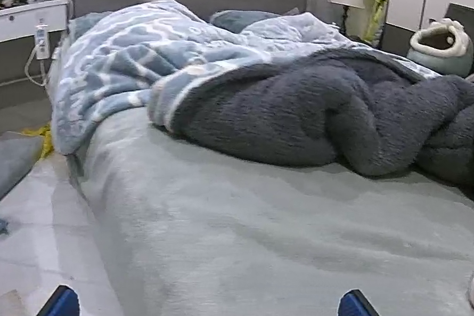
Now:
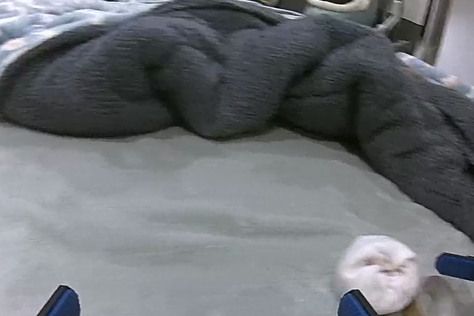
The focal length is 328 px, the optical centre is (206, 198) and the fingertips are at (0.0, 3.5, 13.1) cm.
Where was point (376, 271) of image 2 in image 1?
out of view
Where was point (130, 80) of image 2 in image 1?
[315, 120]
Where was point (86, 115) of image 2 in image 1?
[275, 145]
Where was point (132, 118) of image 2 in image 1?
[310, 152]
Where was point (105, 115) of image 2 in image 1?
[290, 147]
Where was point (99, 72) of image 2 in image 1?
[288, 110]
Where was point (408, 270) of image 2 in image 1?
out of view
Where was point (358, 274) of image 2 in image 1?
out of view
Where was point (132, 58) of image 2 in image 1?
[320, 102]
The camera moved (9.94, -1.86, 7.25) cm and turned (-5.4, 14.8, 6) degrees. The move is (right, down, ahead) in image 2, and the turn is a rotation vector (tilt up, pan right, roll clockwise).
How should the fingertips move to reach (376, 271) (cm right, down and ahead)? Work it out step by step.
Match in image 1: out of view, so can't triangulate
Depth ≈ 20.1 cm
Right of the camera ≈ 11.7 cm
Down from the camera ≈ 5.1 cm
Offset = (right, down, depth) - fingertips = (11.7, 5.1, 20.1) - (0.0, 3.5, 13.1) = (11.7, 1.6, 7.0) cm
Between the fingers? no
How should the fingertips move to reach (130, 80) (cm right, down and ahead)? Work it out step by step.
Match in image 1: (315, 120)
Lens distortion: too large to triangulate
Depth ≈ 32.3 cm
Right of the camera ≈ -8.0 cm
Down from the camera ≈ -12.4 cm
Offset = (right, down, depth) - fingertips = (-8.0, -12.4, 32.3) - (0.0, 3.5, 13.1) = (-8.0, -15.9, 19.2) cm
Between the fingers? no
